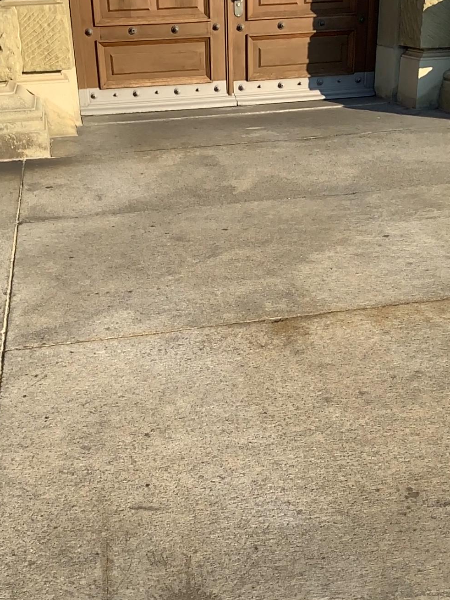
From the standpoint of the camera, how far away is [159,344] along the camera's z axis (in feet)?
8.03

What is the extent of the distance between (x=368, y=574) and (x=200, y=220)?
2319mm

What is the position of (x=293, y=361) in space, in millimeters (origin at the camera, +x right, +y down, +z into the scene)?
(216, 196, 2329)

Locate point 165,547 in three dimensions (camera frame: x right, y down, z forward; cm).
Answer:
(-13, 54, 159)

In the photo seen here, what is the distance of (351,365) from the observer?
7.55 feet

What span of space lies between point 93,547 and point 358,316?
1.36 meters

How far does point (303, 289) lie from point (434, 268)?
57 cm

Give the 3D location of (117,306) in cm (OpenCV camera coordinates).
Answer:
(-40, 2, 272)

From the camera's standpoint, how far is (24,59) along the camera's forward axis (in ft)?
15.9

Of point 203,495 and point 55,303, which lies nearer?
point 203,495

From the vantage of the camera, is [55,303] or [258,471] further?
[55,303]

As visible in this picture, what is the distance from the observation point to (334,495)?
174 centimetres

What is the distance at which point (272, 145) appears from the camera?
488 centimetres

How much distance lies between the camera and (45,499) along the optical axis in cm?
174

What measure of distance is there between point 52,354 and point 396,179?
2457 mm

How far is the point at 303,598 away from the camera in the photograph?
145cm

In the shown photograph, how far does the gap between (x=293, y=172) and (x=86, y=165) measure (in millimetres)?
1290

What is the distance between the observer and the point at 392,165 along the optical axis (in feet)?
14.3

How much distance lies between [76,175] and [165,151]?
2.32 ft

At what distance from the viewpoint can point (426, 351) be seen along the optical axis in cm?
237
